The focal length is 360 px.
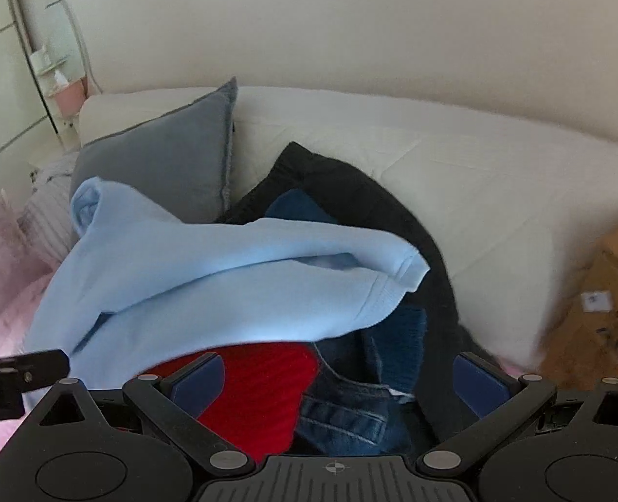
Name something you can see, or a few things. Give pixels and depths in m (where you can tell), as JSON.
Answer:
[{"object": "red garment", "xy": [258, 394]}, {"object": "hoodie", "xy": [219, 282]}, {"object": "black garment", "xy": [360, 194], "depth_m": 0.415}]

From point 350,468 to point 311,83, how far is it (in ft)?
2.27

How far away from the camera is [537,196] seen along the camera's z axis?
1.175ft

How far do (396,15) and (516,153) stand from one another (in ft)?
0.98

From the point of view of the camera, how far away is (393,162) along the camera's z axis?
1.483 feet

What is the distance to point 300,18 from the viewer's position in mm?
565

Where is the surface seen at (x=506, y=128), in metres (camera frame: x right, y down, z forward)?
(0.232, -0.150, 0.369)

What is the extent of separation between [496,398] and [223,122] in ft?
1.94

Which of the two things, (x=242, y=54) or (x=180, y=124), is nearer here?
(x=180, y=124)

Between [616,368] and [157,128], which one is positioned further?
[157,128]

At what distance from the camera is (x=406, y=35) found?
0.49m

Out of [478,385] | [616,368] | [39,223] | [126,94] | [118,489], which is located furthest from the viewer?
[126,94]

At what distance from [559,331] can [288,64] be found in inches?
25.41

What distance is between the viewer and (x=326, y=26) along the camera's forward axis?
1.809ft

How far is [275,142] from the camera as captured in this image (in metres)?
0.54

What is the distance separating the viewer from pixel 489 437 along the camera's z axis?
0.193 ft

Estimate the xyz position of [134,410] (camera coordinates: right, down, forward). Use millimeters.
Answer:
(-44, 39, 77)

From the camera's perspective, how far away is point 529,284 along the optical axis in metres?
0.39
